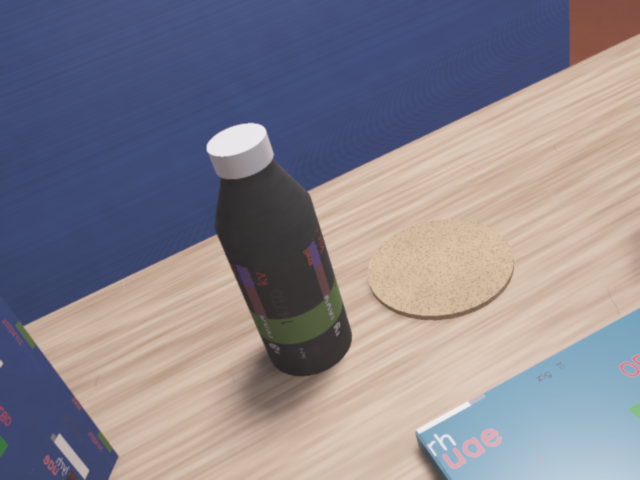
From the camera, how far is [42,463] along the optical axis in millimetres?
307

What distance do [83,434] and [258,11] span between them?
18.17 inches

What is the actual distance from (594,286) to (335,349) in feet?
0.51

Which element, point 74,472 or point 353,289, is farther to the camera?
point 353,289

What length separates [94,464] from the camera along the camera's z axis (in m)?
0.34

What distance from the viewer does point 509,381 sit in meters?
0.33

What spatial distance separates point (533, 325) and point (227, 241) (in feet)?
0.59

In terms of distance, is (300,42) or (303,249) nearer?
(303,249)

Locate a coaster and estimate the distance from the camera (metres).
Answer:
(441, 269), 0.417 metres

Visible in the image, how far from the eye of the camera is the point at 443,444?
308 mm

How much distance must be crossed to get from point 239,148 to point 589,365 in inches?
8.02

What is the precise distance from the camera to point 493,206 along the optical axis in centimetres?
46.2

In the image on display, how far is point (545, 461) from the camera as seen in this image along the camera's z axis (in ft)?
0.95

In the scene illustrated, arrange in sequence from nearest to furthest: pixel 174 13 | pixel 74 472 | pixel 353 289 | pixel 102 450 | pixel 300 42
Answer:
pixel 74 472 < pixel 102 450 < pixel 353 289 < pixel 174 13 < pixel 300 42

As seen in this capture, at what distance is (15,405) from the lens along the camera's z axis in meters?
0.29

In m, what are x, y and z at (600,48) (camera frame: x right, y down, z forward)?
(1.128, -0.770, 2.596)

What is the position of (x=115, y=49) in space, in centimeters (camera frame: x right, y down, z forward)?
(-19.4, -18.0, 61.1)

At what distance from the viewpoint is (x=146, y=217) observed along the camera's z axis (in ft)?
2.32
